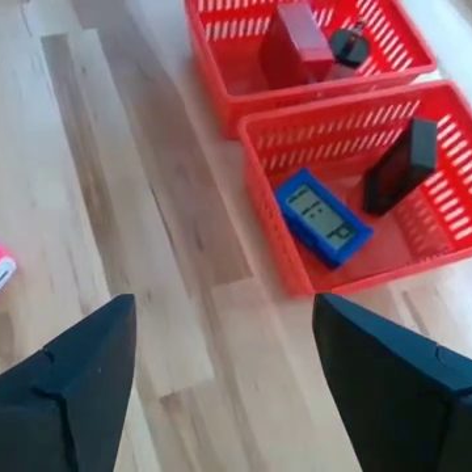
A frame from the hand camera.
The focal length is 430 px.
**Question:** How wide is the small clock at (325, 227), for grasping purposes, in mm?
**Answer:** It's about 37 mm across.

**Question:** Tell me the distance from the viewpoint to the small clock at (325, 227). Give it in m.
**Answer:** Around 0.270 m.

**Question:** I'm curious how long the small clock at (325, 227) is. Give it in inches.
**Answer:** My estimate is 2.4 in.

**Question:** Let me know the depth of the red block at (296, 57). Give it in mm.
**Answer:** That's 285 mm.

